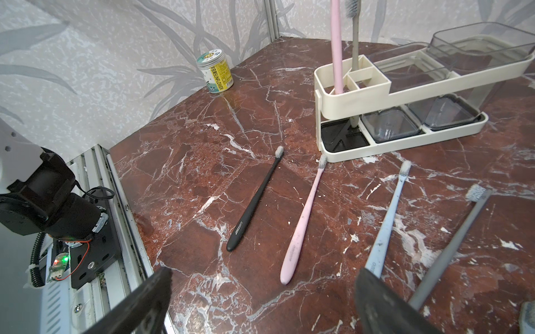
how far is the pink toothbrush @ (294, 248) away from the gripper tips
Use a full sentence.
The Euclidean distance from the gripper fingertips to the pink toothbrush @ (294, 248) is 14.9 centimeters.
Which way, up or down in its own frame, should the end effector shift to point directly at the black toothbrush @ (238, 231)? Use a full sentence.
To aim directly at the black toothbrush @ (238, 231), the end effector must shift, in its own frame, down.
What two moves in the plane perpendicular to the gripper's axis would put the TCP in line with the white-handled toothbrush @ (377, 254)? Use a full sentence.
To line the gripper up with the white-handled toothbrush @ (377, 254) in its own frame, it should move 12.8 centimeters right and 8.4 centimeters down.
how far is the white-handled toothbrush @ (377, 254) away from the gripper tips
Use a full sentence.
The Euclidean distance from the gripper fingertips to the white-handled toothbrush @ (377, 254) is 17.5 centimeters.
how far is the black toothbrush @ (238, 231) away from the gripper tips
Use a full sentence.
The Euclidean distance from the gripper fingertips to the black toothbrush @ (238, 231) is 17.6 centimeters.
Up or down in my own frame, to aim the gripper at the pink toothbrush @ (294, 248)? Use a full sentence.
In the gripper's own frame, pointing straight at the pink toothbrush @ (294, 248) requires the gripper to move down.
